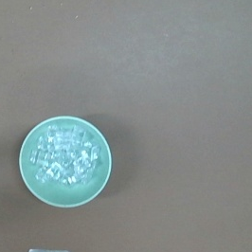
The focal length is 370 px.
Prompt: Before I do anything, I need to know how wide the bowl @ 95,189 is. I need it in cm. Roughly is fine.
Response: ~14 cm

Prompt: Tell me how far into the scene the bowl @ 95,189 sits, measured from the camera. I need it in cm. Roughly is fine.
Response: ~57 cm

